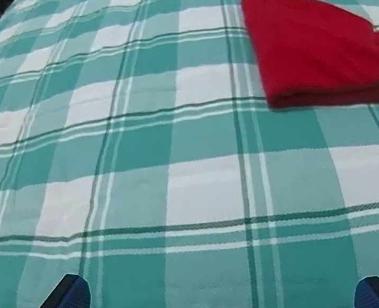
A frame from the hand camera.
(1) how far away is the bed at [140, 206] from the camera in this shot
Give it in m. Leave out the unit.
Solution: 0.337
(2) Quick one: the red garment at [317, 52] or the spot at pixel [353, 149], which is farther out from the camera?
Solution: red garment at [317, 52]
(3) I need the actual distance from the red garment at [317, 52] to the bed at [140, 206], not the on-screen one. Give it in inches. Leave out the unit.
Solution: 12.2
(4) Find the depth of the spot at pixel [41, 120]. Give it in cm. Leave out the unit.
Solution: 48.1
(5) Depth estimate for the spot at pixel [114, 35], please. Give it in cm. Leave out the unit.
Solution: 57.1
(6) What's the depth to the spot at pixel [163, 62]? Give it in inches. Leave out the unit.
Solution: 19.2
